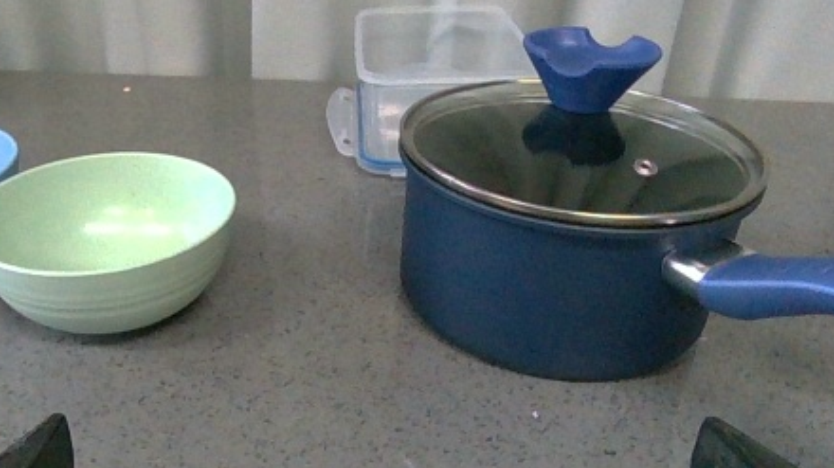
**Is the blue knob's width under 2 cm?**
No.

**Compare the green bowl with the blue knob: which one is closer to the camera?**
The blue knob.

